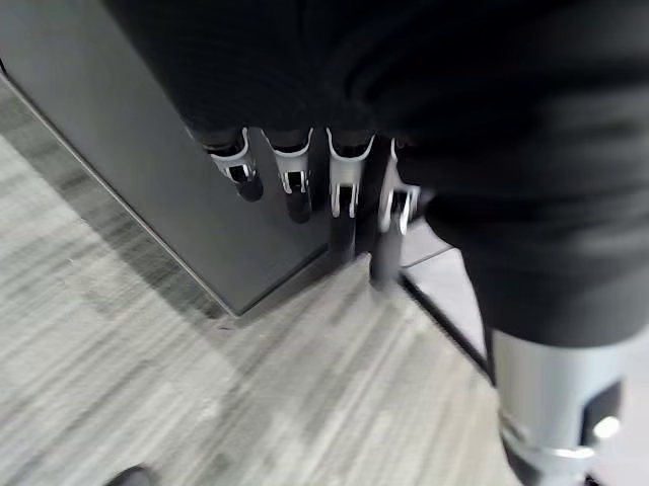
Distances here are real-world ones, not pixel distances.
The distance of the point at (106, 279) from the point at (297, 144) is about 53.9cm.
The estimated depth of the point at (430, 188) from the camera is 6.5cm.
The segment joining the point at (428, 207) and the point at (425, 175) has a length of 1.2cm.
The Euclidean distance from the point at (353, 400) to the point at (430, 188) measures 75.0cm.
